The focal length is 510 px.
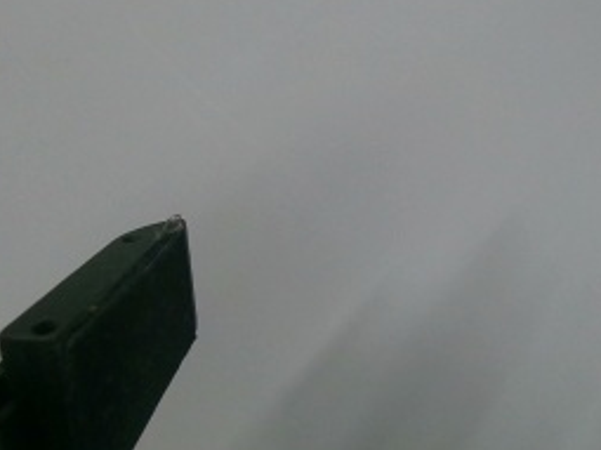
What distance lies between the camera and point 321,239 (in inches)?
6.35

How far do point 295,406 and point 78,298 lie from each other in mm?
80

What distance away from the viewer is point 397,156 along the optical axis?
172 millimetres

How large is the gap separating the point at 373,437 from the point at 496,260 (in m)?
0.060

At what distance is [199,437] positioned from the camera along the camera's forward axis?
0.452ft

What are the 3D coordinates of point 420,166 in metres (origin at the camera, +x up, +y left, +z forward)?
(0.020, -0.040, 0.168)

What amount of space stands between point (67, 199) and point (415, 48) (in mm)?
142

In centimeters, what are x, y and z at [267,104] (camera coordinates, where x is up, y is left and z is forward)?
(4.6, 1.2, 19.7)

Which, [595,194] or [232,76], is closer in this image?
[595,194]

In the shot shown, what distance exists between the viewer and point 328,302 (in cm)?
15.0

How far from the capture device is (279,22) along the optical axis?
22.3 cm

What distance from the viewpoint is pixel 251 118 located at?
195mm

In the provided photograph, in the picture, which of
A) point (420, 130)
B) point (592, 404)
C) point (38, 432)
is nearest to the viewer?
point (38, 432)

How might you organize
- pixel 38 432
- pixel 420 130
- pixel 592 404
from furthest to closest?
pixel 420 130, pixel 592 404, pixel 38 432

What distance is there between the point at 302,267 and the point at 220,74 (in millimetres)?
98

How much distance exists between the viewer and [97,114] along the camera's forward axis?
21.3cm

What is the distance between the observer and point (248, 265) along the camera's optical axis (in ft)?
0.532

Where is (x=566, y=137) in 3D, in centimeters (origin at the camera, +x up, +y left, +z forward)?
(2.9, -8.9, 16.1)

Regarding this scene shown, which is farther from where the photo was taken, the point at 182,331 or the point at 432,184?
the point at 432,184

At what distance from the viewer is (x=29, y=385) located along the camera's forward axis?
0.065m

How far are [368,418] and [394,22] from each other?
6.17 inches

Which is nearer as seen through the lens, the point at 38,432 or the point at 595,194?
the point at 38,432

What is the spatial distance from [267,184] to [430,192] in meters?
0.055
